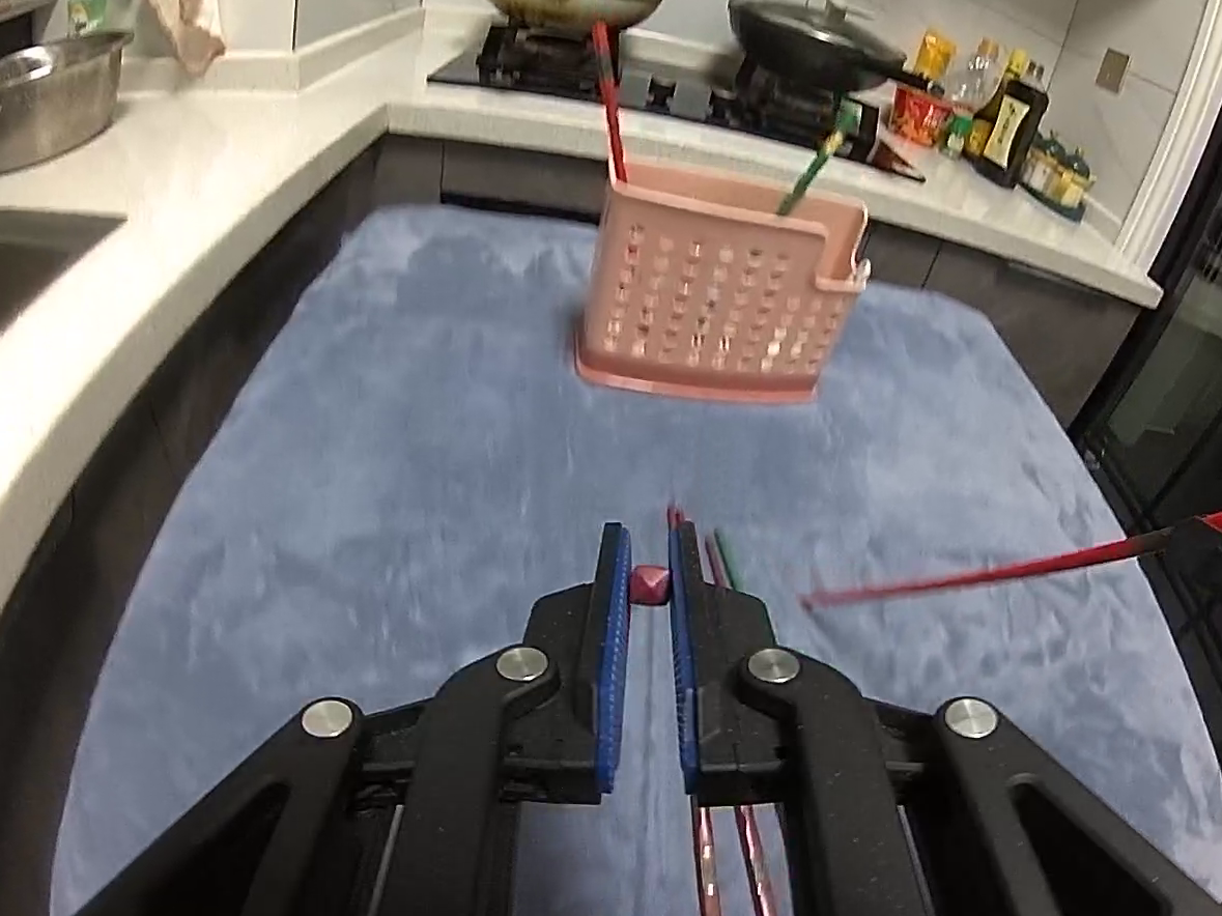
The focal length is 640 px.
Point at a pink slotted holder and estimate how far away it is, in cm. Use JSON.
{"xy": [712, 297], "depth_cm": 41.1}
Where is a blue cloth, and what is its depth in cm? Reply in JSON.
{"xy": [414, 470], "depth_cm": 35.4}
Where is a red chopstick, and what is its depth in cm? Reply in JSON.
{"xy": [1156, 541], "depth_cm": 16.3}
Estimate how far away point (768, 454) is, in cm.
42.9
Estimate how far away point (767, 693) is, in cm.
6.9
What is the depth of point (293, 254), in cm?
54.9
